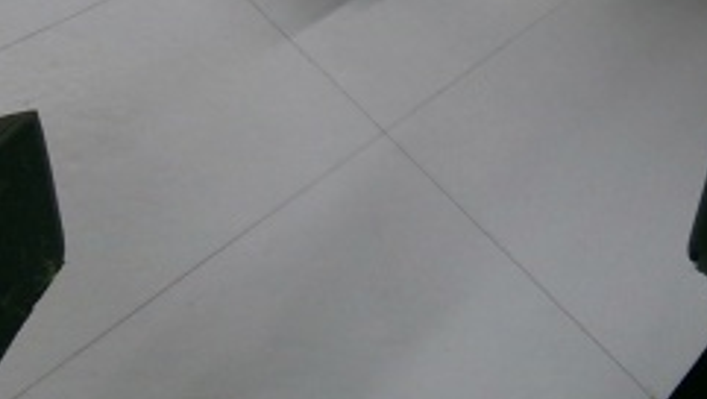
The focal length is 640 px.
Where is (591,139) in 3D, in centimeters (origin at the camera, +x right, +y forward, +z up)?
(7.8, 21.2, 2.0)

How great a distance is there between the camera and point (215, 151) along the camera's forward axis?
18.5cm

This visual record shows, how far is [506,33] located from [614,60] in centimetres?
4.1

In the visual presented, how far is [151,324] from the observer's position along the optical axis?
159 mm

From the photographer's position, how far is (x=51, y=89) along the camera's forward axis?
0.186 meters

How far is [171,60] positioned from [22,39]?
46mm

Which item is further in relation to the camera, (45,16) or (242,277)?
(45,16)

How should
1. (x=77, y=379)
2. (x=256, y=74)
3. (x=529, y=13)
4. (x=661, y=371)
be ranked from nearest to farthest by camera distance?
(x=77, y=379) < (x=661, y=371) < (x=256, y=74) < (x=529, y=13)

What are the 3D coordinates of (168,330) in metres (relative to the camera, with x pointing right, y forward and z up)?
(-0.047, 0.159, -0.033)

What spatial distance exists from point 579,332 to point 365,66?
0.105 meters

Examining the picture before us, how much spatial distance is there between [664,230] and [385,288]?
0.093 meters

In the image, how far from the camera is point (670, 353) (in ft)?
0.595

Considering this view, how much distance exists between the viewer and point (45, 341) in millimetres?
152

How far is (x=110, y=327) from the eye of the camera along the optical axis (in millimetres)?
157

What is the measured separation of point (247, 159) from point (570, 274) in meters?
0.100

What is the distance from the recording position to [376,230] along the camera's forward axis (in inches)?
7.20

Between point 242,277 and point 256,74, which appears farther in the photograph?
point 256,74

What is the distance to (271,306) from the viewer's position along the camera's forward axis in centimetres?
16.7

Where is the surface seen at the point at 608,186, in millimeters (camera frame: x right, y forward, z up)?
(81, 204, 4)

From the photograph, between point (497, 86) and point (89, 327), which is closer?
point (89, 327)

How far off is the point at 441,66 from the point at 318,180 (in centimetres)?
6.3

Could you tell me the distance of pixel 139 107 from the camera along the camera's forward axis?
0.188 m

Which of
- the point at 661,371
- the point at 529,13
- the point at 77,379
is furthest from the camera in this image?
the point at 529,13
